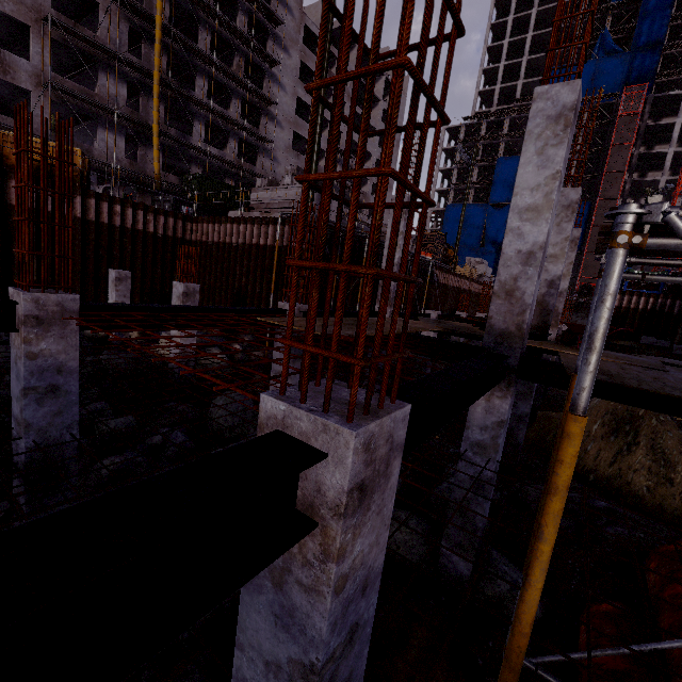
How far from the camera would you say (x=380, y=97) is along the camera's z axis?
186 ft

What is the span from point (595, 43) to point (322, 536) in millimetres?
87985

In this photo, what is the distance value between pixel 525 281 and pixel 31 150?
695 centimetres

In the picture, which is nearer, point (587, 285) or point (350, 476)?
point (350, 476)

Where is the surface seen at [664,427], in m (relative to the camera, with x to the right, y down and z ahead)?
(9.26, 2.49, 9.77)

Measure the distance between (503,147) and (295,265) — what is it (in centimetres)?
7713

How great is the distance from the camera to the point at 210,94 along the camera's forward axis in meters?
37.9

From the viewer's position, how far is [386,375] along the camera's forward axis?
179cm

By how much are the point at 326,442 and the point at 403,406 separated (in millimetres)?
546

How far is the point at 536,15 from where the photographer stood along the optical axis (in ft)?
209

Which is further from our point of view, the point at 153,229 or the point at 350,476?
the point at 153,229

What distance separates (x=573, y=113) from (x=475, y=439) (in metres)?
5.30

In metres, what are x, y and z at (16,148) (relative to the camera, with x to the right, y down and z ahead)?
(-4.11, -2.43, 4.32)

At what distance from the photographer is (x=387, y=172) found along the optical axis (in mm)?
1369

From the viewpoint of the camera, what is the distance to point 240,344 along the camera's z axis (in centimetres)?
1535

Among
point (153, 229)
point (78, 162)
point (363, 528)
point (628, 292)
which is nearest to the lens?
point (363, 528)

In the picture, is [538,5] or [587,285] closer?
[587,285]

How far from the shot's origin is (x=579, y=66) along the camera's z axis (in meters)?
4.98

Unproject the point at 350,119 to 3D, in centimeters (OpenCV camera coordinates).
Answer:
(5, -118, 183)

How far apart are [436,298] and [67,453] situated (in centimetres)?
2703

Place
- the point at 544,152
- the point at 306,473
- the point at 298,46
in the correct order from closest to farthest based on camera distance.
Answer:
the point at 306,473, the point at 544,152, the point at 298,46

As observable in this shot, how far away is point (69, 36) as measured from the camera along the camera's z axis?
966 inches

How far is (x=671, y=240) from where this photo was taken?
1.51 metres
